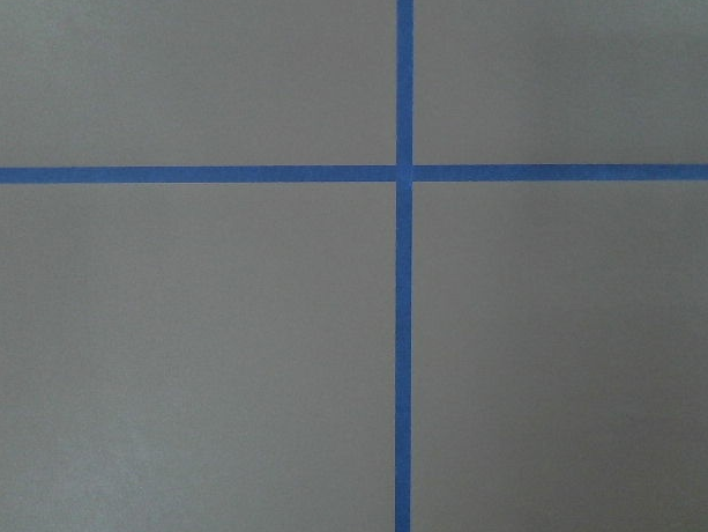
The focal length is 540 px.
the spot at pixel (51, 220) z-depth - 336mm
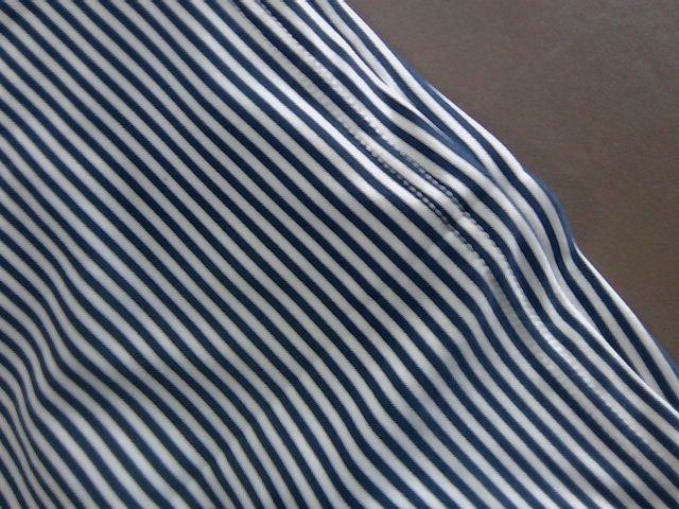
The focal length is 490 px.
the spot at pixel (72, 345) z-depth - 164mm
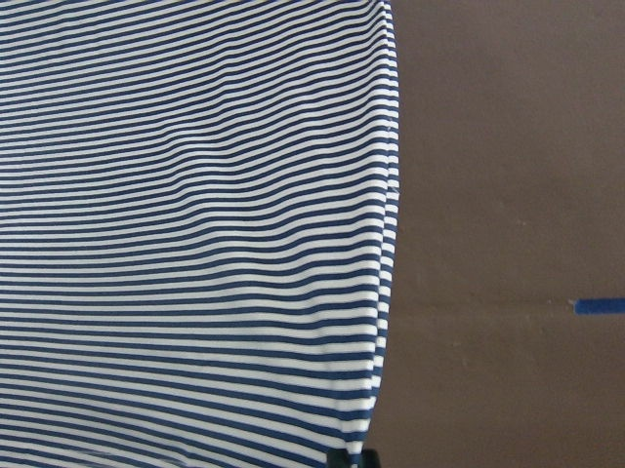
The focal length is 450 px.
the spot at pixel (555, 247) z-depth - 311mm
